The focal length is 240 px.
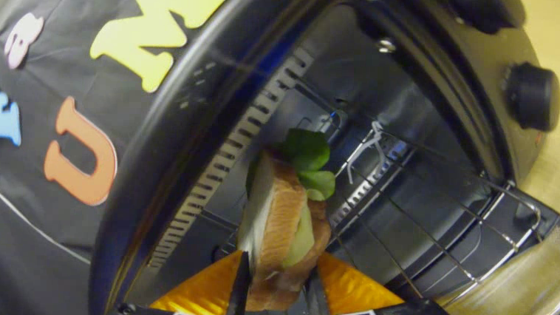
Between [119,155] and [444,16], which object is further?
[119,155]

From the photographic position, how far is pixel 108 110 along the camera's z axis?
524 mm

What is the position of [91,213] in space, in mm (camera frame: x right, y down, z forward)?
(-610, 200, 585)

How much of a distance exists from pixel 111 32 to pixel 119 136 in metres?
0.355

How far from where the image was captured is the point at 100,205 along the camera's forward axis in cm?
58.5

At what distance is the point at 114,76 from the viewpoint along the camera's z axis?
19.74 inches

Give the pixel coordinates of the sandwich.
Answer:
(282, 225)

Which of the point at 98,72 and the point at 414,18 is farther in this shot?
the point at 98,72

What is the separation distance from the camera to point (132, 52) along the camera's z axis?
48.7 centimetres

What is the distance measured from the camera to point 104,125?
532mm

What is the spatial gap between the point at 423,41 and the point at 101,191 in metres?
0.792

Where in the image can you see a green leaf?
(309, 159)

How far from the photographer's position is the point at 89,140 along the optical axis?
0.537 metres

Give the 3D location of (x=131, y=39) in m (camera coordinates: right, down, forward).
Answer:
(-0.390, -0.363, 0.475)

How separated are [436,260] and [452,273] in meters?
0.019

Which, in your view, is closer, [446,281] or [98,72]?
[446,281]

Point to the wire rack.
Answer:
(434,214)

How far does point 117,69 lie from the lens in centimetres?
49.7

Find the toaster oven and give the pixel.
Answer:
(241, 111)

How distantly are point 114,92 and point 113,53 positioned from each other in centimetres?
12.9

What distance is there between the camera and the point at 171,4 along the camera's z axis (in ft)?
1.481
